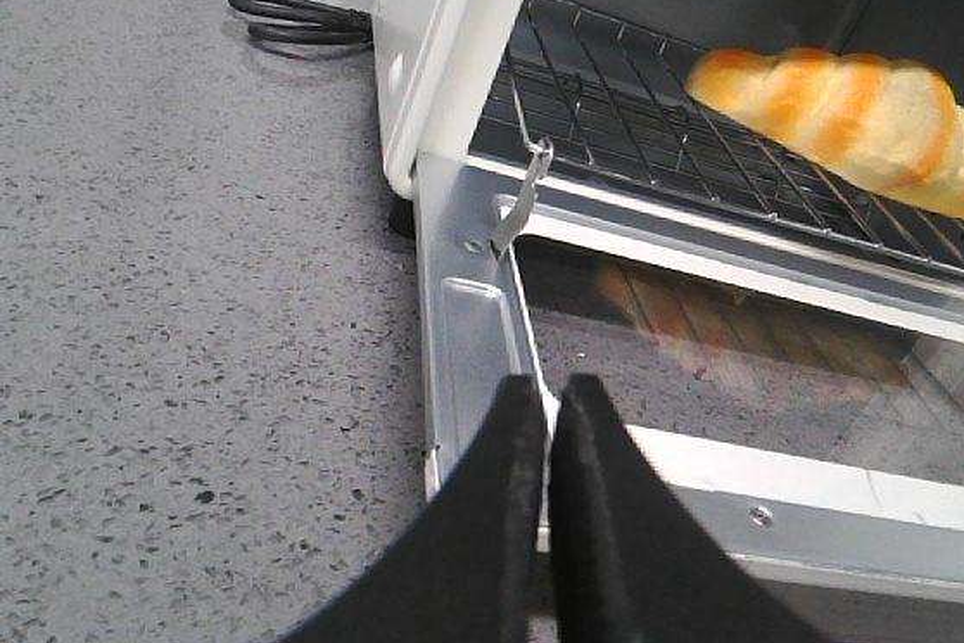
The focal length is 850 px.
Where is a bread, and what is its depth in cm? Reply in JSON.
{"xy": [881, 121], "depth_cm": 33.4}
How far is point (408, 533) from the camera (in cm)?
7.5
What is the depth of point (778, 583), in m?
0.198
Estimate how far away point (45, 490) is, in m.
0.186
